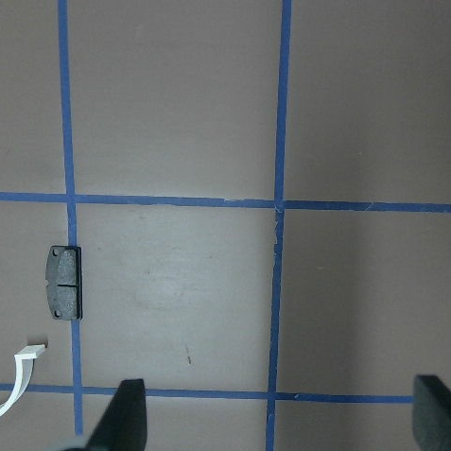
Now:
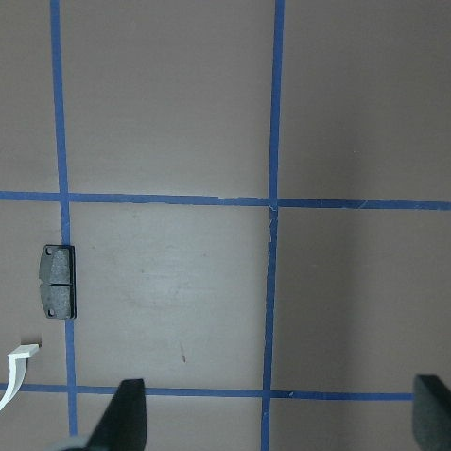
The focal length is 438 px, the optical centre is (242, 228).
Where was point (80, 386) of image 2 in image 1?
[86, 387]
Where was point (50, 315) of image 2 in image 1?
[56, 316]
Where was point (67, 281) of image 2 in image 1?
[73, 282]
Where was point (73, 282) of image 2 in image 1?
[79, 283]
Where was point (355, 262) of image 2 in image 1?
[362, 264]
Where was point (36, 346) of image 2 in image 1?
[42, 347]
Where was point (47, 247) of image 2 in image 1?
[54, 248]
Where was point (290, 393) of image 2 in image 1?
[296, 395]
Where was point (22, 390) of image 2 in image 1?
[28, 390]
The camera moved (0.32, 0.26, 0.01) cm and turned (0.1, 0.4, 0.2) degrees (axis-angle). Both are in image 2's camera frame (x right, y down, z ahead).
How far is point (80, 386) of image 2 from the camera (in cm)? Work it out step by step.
Same point in image 1: (86, 387)
Lens distortion: small
Without the rotation = (86, 387) rotated by (-0.1, -0.4, -0.2) degrees = (83, 389)
Parallax in x = 83 - 80 = 3 px, too small to triangulate
Depth by eye ≈ 54.0 cm
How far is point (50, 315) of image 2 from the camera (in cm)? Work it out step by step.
Same point in image 1: (56, 316)
Lens distortion: small
Without the rotation = (56, 316) rotated by (-0.1, -0.4, -0.2) degrees = (53, 318)
Parallax in x = 53 - 50 = 3 px, too small to triangulate
Depth by eye ≈ 51.8 cm
